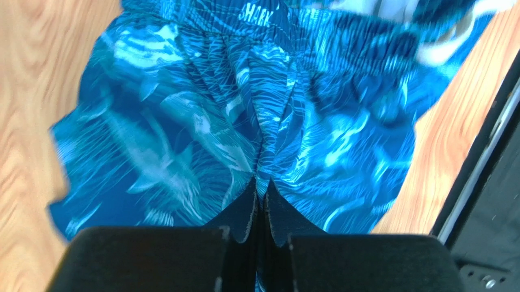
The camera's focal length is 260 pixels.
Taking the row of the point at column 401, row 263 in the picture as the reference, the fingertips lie above it.
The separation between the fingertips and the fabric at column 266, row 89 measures 3 in.
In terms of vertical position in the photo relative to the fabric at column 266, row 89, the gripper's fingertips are further down.
